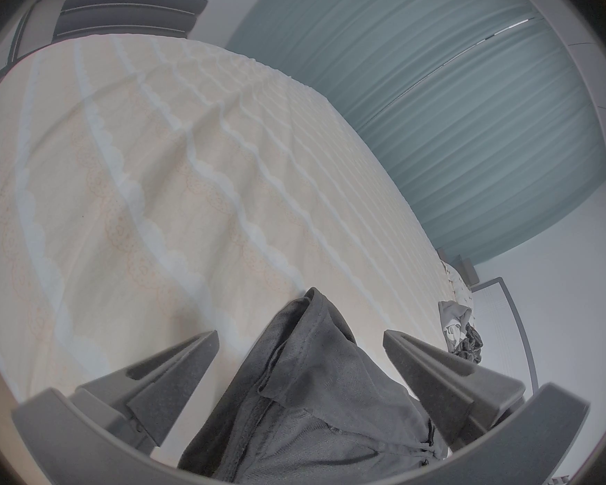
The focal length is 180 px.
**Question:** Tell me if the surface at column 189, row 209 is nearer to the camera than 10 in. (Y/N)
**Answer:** Y

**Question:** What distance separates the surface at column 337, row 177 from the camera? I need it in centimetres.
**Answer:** approx. 36.4 cm

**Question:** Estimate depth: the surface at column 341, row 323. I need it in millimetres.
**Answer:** approx. 151 mm

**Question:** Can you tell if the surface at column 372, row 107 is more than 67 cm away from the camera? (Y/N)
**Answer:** Y

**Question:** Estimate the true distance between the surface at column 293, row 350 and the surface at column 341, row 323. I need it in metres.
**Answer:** approx. 0.061 m

